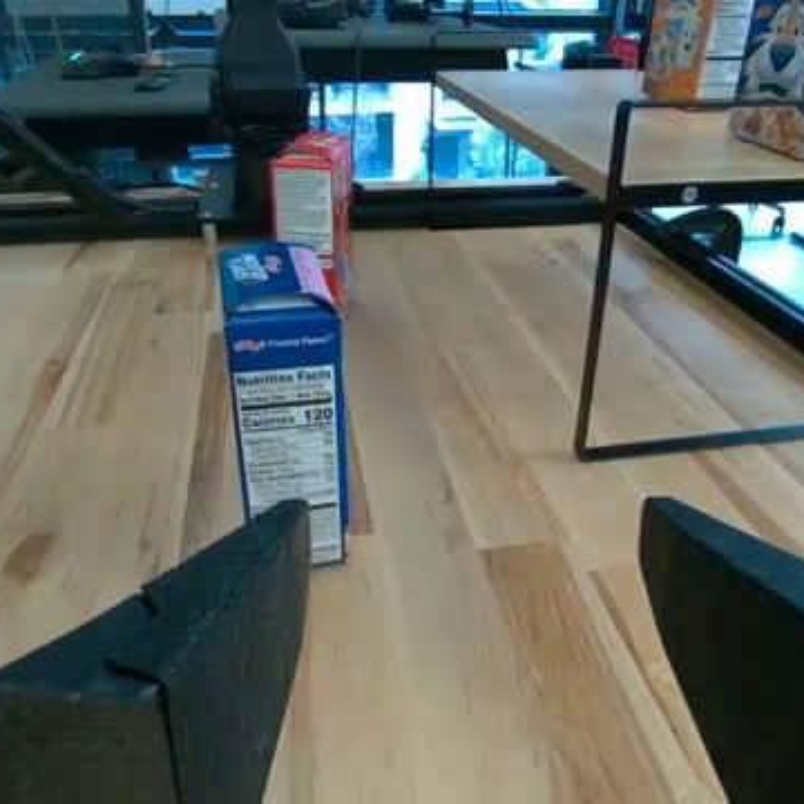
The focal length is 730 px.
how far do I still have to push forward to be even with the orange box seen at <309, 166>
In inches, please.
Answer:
15.1
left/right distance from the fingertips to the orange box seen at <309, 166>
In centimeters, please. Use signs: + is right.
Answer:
-7.9
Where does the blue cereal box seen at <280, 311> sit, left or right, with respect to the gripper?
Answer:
left
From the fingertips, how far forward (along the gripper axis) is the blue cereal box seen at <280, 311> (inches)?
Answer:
6.1
